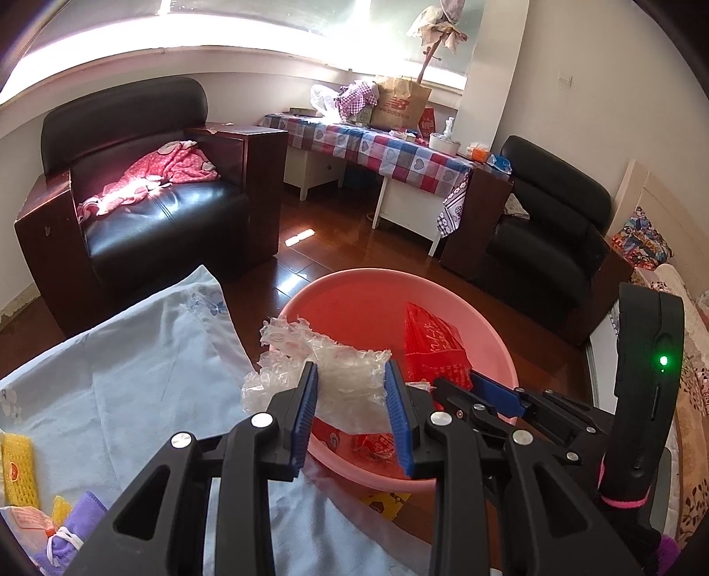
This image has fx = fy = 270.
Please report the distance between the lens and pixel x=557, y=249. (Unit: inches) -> Pixel x=557, y=249 sits about 39.2 in away.
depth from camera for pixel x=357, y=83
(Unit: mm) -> Roughly 1280 mm from the viewpoint.
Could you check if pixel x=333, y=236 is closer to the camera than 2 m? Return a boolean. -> true
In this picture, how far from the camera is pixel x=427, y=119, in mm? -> Close to 1506 mm.
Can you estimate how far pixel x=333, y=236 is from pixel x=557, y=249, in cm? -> My estimate is 111.9 cm.
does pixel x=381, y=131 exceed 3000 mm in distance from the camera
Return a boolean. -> false
